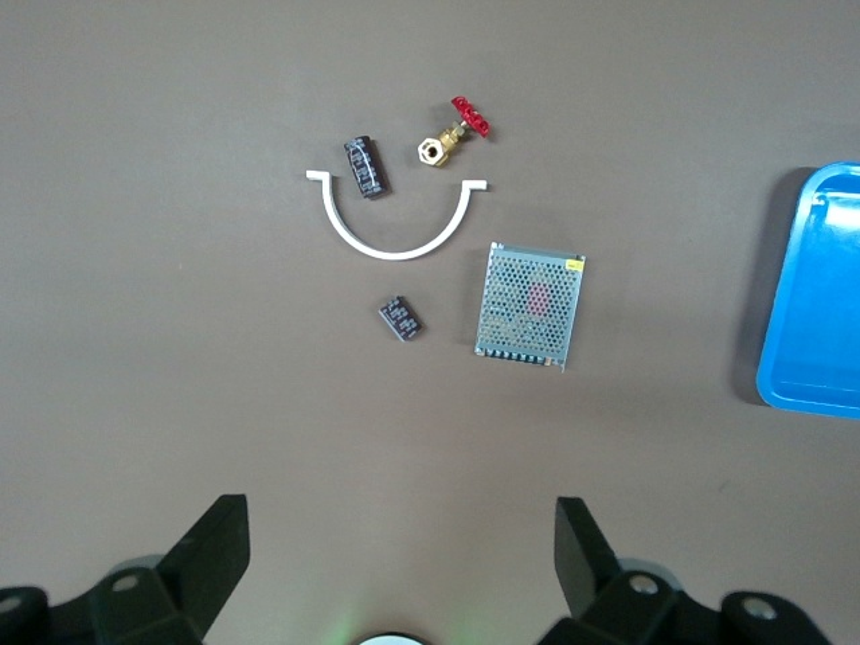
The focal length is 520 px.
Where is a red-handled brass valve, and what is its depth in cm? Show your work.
Location: (434, 151)
Edge pixels: (422, 161), (475, 112)
Size in pixels = √((475 - 422)² + (161 - 112)²) = 72 px
Actual size ≈ 7.4 cm
Distance from the camera = focal length · actual size / size in pixels = 520 · 7.4 / 72 = 53.4 cm
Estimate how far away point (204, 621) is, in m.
0.12
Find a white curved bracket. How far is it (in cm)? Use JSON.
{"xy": [317, 175], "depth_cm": 56.9}
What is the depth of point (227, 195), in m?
0.60
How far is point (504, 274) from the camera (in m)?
0.56
